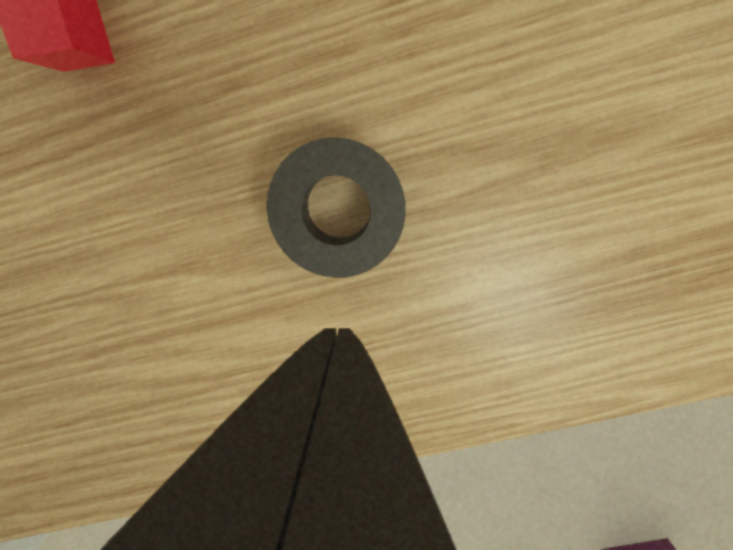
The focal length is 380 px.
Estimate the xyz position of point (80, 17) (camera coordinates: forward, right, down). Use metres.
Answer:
(0.155, -0.117, -0.106)

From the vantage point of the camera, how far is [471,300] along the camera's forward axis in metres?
0.20

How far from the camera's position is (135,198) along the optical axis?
0.628ft

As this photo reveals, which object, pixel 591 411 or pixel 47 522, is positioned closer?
pixel 591 411

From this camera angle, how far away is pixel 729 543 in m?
1.35

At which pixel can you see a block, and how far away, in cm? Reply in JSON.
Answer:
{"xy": [56, 33], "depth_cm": 14.7}

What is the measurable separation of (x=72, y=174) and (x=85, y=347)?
99mm

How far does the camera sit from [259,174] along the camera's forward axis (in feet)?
0.61

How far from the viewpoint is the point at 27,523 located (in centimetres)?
26.3

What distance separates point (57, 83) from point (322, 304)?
0.535ft

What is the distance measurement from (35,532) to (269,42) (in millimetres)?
357

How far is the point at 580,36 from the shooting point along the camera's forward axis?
165 millimetres

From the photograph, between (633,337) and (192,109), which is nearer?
(192,109)

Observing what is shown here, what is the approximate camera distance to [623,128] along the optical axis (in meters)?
0.18

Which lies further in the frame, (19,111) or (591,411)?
(591,411)

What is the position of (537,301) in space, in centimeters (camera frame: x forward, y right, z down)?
(20.4, 9.3, 1.4)

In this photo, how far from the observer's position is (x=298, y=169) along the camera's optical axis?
16.7 centimetres

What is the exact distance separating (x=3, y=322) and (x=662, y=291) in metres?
0.37
